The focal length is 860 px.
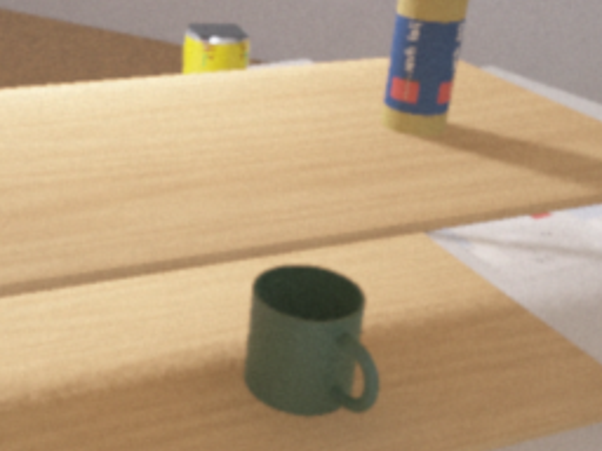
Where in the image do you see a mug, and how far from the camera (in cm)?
(304,351), 58.8 cm

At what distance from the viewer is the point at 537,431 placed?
636mm

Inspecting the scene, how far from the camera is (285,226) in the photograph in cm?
47.2

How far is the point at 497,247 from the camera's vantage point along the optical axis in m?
0.891

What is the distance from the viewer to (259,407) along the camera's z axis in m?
0.614

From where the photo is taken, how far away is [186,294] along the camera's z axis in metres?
0.730

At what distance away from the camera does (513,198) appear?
1.764 feet

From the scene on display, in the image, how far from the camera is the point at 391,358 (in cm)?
68.8

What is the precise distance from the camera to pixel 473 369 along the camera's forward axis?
69.0 cm
